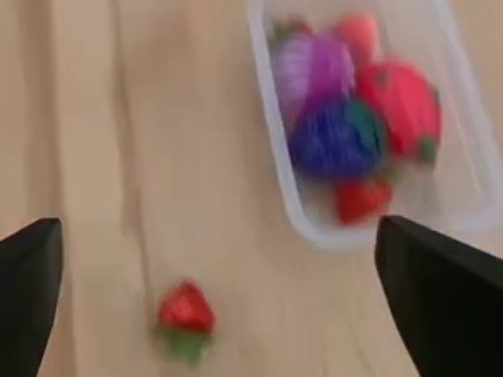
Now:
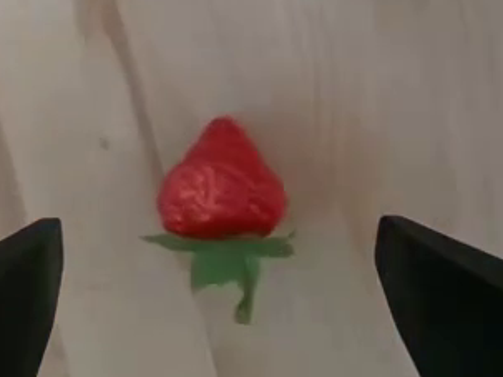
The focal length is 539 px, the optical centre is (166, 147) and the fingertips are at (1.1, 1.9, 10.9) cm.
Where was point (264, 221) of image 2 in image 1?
[208, 324]
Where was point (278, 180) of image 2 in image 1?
[211, 311]
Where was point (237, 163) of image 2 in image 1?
[198, 297]
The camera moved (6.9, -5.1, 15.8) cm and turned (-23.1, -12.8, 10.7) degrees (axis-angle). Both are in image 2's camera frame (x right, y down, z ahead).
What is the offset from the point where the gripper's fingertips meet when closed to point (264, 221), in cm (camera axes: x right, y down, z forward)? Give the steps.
Match in image 1: (208, 324)
Lens distortion: small
With the camera's turn undone = (208, 324) rotated by (23.1, 12.8, -10.7) degrees = (342, 82)
Disparity in y = 82 - 221 = -139 px
Pixels from centre = 82 - 147 = -65 px
Depth = (focal length × move down - pixels from centre × move ahead) / disparity = (539 × (-5.1) - (-65) × 15.8) / (-139) = (-2748.9 - (-1027)) / (-139) = -1721.9 / (-139) = 12.4 cm
Right of the camera = (x - centre x) × depth / focal length = (264 - 166) × 12.4 / 539 = 2.3 cm
Down from the camera = (y - centre y) × depth / focal length = (221 - 147) × 12.4 / 539 = 1.7 cm
From the fingertips = (right, down, depth) - fingertips = (2.3, 1.7, 12.4) - (1.1, 1.9, 10.9) = (1.2, -0.2, 1.5) cm
If I closed now, would that point be between the fingertips? maybe
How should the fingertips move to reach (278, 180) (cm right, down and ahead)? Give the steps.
Match in image 1: (211, 311)
Lens distortion: small
With the camera's turn undone = (211, 311) rotated by (23.1, 12.8, -10.7) degrees = (344, 69)
Disparity in y = 69 - 180 = -111 px
Pixels from centre = 69 - 147 = -78 px
Depth = (focal length × move down - pixels from centre × move ahead) / disparity = (539 × (-5.1) - (-78) × 15.8) / (-111) = (-2748.9 - (-1232.4)) / (-111) = -1516.5 / (-111) = 13.7 cm
Right of the camera = (x - centre x) × depth / focal length = (278 - 166) × 13.7 / 539 = 2.8 cm
Down from the camera = (y - centre y) × depth / focal length = (180 - 147) × 13.7 / 539 = 0.8 cm
From the fingertips = (right, down, depth) - fingertips = (2.8, 0.8, 13.7) - (1.1, 1.9, 10.9) = (1.7, -1.1, 2.8) cm
If I closed now, would that point be between the fingertips? no
